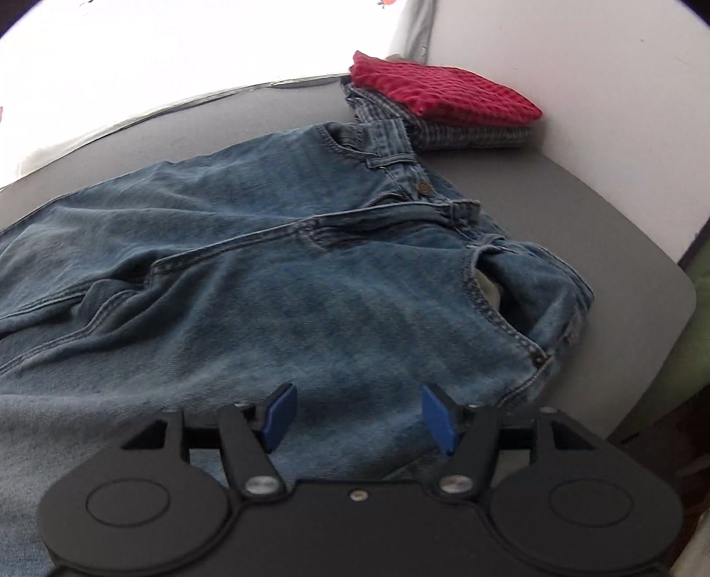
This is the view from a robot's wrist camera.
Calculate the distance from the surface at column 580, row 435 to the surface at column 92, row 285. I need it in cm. 28.4 centimeters
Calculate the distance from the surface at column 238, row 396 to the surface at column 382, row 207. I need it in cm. 17.0 centimeters
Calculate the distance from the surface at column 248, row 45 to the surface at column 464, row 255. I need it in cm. 61.2 centimeters
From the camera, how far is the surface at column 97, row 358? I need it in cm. 17.8 centimeters
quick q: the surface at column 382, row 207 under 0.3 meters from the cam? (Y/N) Y
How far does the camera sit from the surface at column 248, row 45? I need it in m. 0.464 meters
